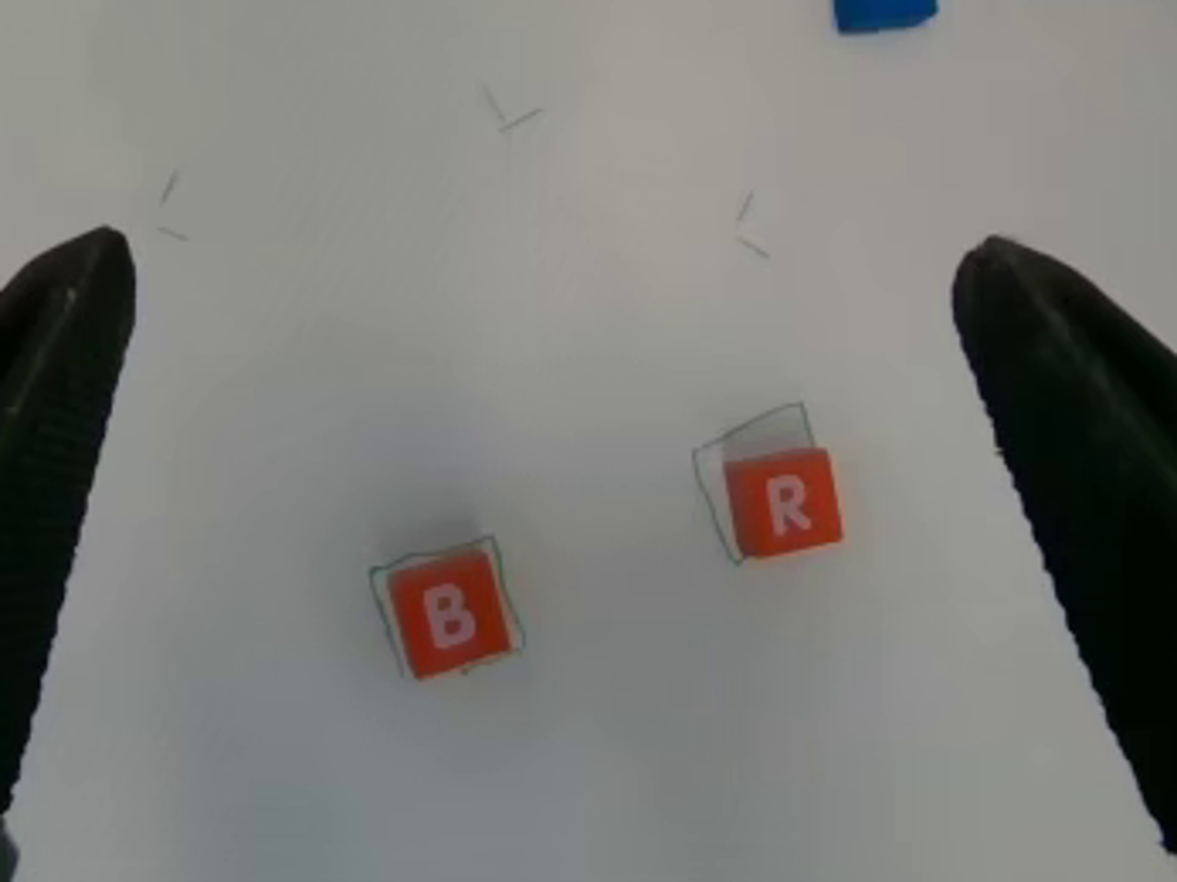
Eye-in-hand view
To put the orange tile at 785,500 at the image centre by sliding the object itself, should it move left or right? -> left
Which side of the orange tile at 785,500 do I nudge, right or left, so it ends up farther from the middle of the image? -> left
